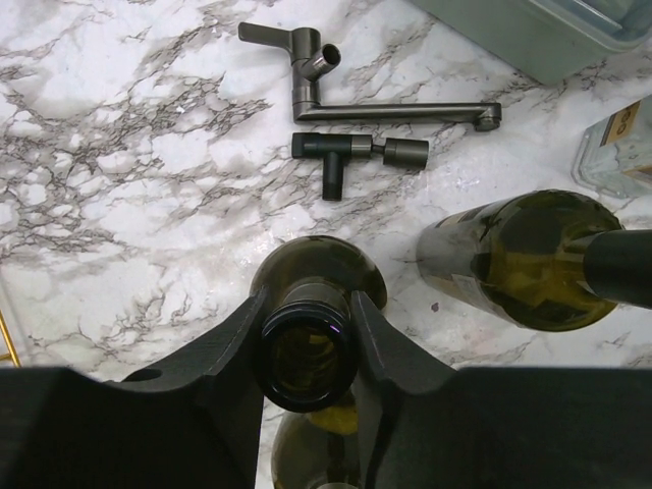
From this vantage point, how far off is point <287, 47>, in centimetres?
Answer:
37.0 centimetres
Which of these two is further from the camera: point <443, 145>, point <505, 21>?
Answer:
point <443, 145>
Between point <546, 109> and point <233, 385>, what's closest to the camera?
Answer:
point <233, 385>
What distance separates point <77, 187> from the camera, in centimetres?
Answer:
40.3 centimetres
What is the distance between the camera and point <199, 159>, in centimetres?
Answer:
39.8 centimetres
distance from point <199, 159> to point <546, 109>, in centimetres?
Answer:
34.5 centimetres
